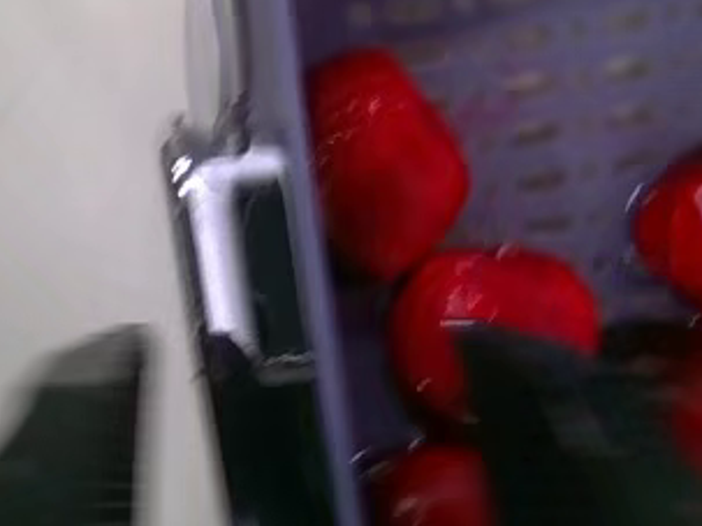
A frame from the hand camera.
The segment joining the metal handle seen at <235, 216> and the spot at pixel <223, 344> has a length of 1.2 centimeters.
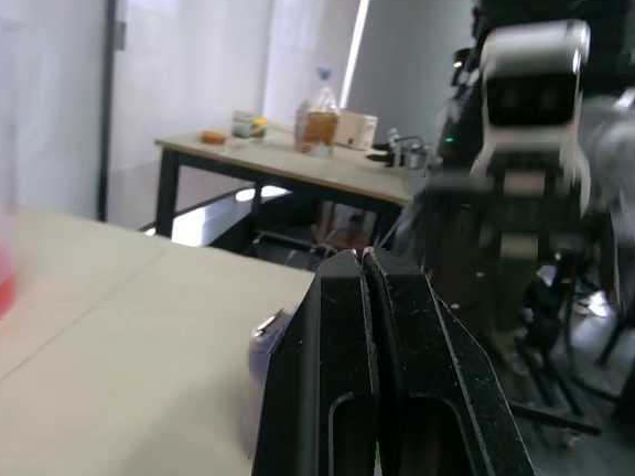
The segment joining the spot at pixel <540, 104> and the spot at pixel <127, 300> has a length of 43.9 centimeters.
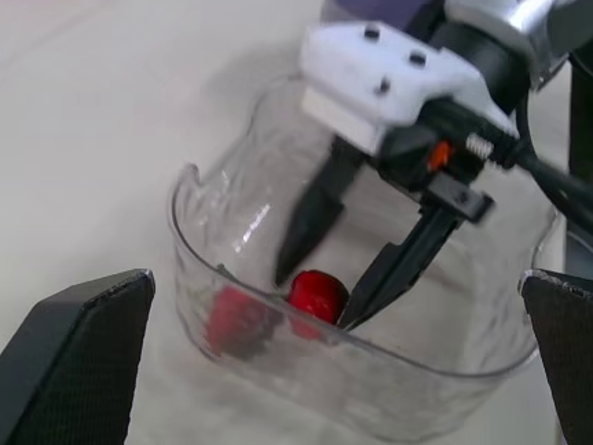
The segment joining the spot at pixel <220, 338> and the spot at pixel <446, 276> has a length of 13.7 centimeters.
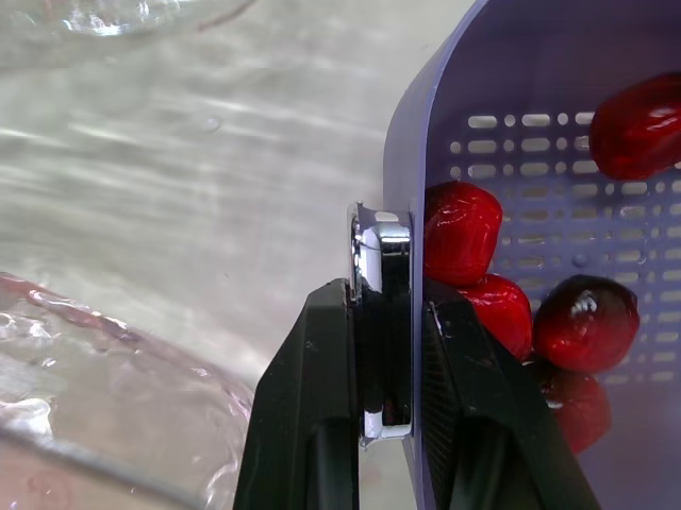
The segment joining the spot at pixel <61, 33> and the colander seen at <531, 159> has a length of 15.2 centimeters.
